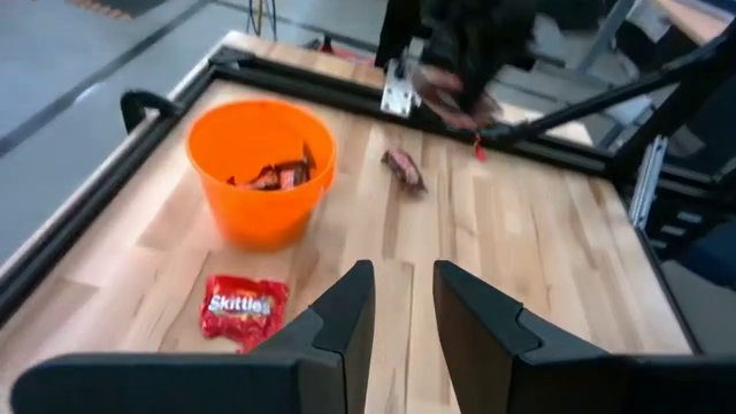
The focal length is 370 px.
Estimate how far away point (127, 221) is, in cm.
40.9
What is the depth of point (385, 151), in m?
0.59
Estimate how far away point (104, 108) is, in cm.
174.8
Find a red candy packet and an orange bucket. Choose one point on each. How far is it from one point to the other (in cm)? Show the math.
Red candy packet: at (244, 305), depth ≈ 36.3 cm
Orange bucket: at (251, 133), depth ≈ 43.7 cm
Offset in the image plane ≈ 18.3 cm
Depth offset = 43.7 − 36.3 = 7.4 cm
Distance = √(offset in the image plane² + depth offset²) = √(18.3² + 7.4²) = 19.7 cm
